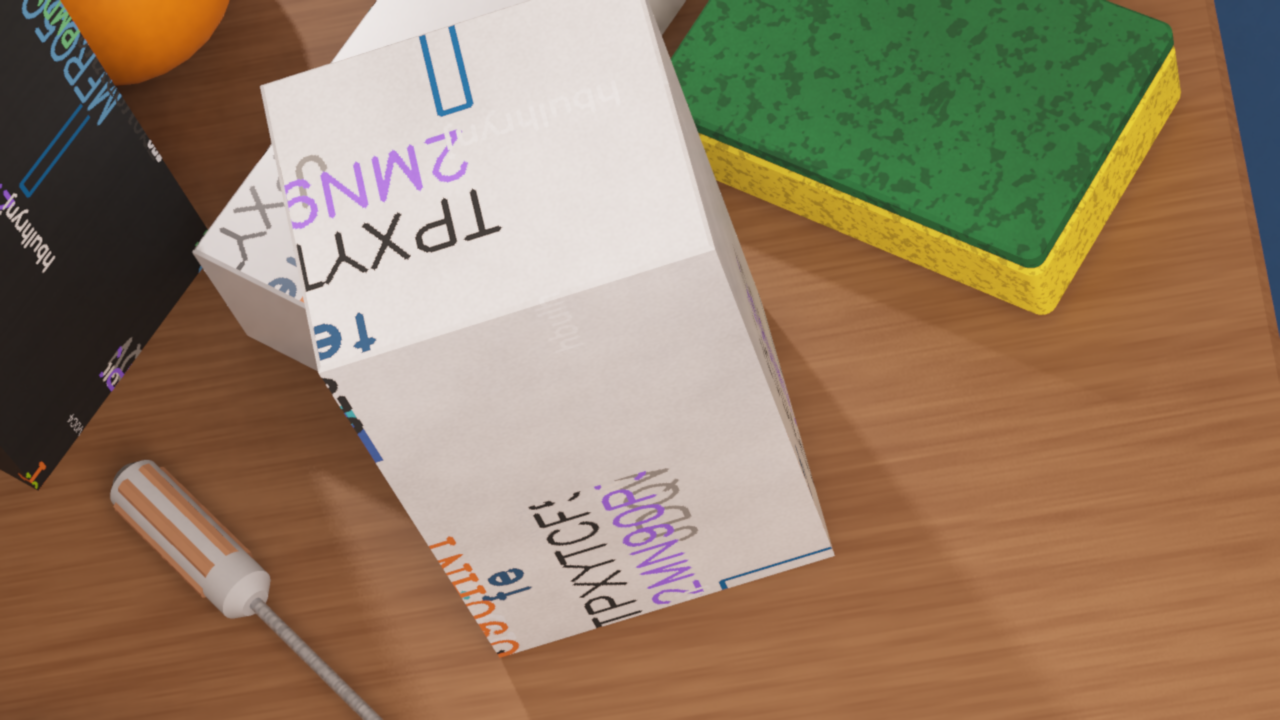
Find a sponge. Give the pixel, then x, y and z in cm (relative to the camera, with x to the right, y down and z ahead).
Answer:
(936, 123), at (6.3, -5.0, 71.5)

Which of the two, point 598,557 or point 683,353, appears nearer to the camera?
point 683,353

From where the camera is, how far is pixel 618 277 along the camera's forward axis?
591 millimetres

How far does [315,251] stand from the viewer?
0.607m

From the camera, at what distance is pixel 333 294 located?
0.602 m

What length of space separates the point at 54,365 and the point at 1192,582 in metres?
0.250

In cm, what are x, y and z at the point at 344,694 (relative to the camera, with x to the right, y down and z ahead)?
(-6.2, 7.0, 70.2)

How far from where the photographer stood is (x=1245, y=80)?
1.512m

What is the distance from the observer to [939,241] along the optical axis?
712mm

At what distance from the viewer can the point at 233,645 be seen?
723mm

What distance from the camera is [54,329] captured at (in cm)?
73.1

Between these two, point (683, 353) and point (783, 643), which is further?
point (783, 643)

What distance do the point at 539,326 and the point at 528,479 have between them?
5.5cm

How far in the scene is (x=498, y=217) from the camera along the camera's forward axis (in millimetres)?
602

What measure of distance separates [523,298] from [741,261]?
107 millimetres

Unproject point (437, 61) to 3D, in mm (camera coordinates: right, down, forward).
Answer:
(-37, -55, 621)

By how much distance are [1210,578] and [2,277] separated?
259 millimetres

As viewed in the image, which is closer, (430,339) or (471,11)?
(430,339)
